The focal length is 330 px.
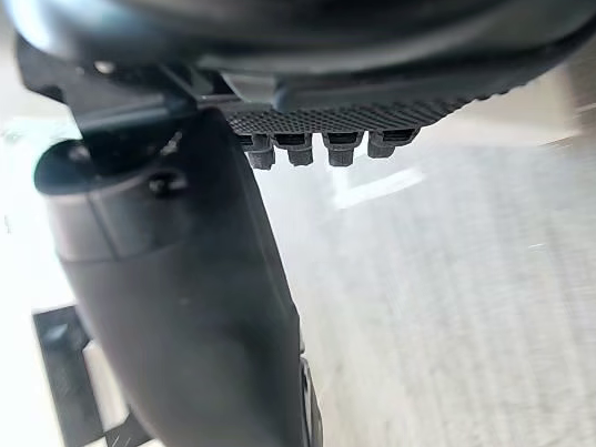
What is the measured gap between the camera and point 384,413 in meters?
0.913

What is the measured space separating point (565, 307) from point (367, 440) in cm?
71.8

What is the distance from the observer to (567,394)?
551 mm

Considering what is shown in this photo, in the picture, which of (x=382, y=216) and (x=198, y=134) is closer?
(x=198, y=134)

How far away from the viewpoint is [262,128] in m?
0.084

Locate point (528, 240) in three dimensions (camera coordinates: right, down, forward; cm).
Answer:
(41.4, 3.0, 57.4)

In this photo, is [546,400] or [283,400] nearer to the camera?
[283,400]

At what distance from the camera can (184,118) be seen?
5.5 centimetres

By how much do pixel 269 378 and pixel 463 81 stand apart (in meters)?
0.063

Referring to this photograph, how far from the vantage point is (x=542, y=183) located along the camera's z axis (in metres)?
0.547

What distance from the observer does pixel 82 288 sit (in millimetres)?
53

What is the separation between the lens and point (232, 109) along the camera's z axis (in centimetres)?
6.7

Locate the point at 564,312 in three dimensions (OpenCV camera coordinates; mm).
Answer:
(458, 153, 543)

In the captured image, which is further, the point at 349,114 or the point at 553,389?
the point at 553,389

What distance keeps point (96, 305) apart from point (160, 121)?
0.030 meters

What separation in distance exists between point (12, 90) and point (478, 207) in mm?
691

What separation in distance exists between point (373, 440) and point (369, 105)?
1130 millimetres

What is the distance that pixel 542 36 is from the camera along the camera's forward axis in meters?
0.048

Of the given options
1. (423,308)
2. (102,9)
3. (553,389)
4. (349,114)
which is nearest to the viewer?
(102,9)

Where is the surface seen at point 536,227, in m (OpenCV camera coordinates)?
(0.419, 0.007, 0.562)

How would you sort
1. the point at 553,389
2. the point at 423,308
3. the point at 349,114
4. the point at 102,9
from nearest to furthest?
the point at 102,9 → the point at 349,114 → the point at 553,389 → the point at 423,308

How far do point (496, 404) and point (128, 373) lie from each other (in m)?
0.821

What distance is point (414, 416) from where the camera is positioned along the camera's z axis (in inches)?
32.70
